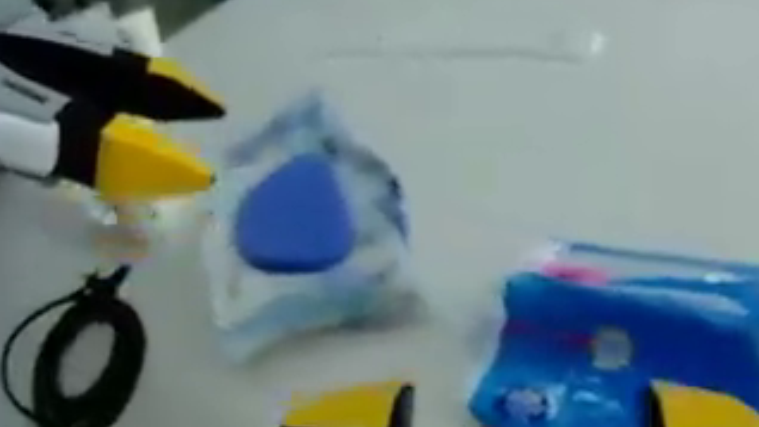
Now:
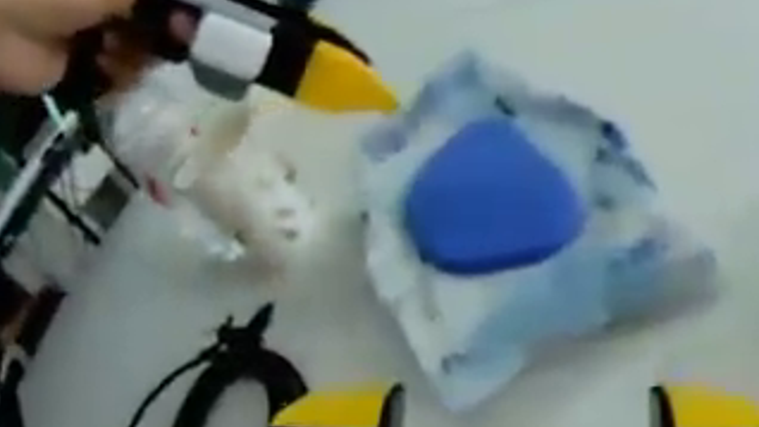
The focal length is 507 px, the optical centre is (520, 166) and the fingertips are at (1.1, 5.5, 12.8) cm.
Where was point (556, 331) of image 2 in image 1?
[306, 322]
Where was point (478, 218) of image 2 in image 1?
[283, 230]
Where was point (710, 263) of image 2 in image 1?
[417, 299]
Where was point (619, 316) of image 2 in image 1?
[347, 321]
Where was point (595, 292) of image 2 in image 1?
[339, 301]
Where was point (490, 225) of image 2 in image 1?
[289, 238]
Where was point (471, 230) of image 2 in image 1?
[276, 238]
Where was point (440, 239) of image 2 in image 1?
[254, 240]
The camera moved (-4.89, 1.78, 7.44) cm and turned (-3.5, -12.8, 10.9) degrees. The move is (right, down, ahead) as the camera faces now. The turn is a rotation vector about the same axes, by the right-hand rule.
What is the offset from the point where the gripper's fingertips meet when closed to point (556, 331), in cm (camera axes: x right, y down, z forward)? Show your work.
Same point in image 1: (306, 322)
Lens distortion: too large to triangulate
Depth ≈ 16.9 cm
Right of the camera ≈ 1.3 cm
Down from the camera ≈ 5.7 cm
Offset = (right, down, depth) − fingertips = (1.3, 5.7, 16.9) − (1.1, 5.5, 12.8) = (0.2, 0.2, 4.1) cm
Between the fingers? no
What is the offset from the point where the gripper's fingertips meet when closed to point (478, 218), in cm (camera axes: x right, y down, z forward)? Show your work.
Same point in image 1: (283, 230)
Lens distortion: too large to triangulate
Depth ≈ 22.4 cm
Right of the camera = (x − centre x) × depth ÷ focal length = (478 − 520) × 22.4 ÷ 507 = -1.9 cm
Down from the camera = (y − centre y) × depth ÷ focal length = (218 − 166) × 22.4 ÷ 507 = 2.3 cm
Offset = (right, down, depth) − fingertips = (-1.9, 2.3, 22.4) − (1.1, 5.5, 12.8) = (-3.0, -3.2, 9.6) cm
Between the fingers? no
